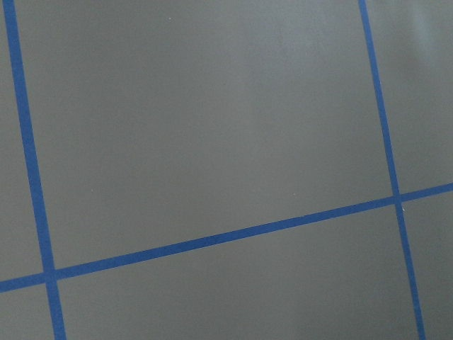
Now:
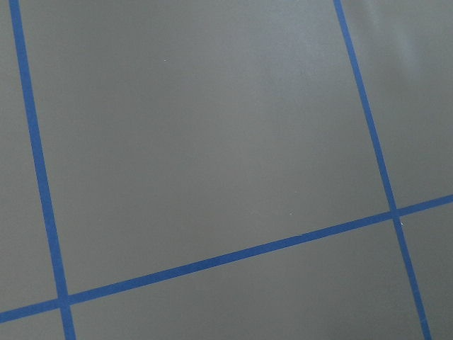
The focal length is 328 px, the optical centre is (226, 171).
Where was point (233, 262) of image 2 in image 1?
[232, 241]
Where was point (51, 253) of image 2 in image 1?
[37, 224]
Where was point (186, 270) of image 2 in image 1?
[183, 248]
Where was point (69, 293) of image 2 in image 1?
[56, 267]
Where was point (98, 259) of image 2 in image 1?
[89, 233]
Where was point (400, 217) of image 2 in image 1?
[402, 203]
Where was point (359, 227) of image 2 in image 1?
[361, 211]
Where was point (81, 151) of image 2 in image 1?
[73, 114]
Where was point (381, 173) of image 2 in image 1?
[387, 156]
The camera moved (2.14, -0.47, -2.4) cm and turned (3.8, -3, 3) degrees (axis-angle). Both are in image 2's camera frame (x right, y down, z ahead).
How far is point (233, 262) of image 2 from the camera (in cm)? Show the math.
Match in image 1: (232, 241)
Lens distortion: small
With the camera's turn undone = (232, 241) rotated by (-3.8, 3, -3) degrees = (254, 263)
Parallax in x = 254 - 233 = 21 px
Pixels from centre = 254 - 226 = 28 px
Depth = (focal length * move right - pixels from centre * move ahead) / parallax = (328 * 2.14 - 28 * (-2.4)) / 21 = (701.92 - (-67.2)) / 21 = 769.12 / 21 = 36.6 cm
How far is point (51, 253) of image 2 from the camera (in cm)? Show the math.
Match in image 1: (37, 224)
Lens distortion: small
With the camera's turn undone = (37, 224) rotated by (-3.8, 3, -3) degrees = (60, 254)
Parallax in x = 60 - 51 = 9 px, too small to triangulate
Depth by eye ≈ 34.0 cm
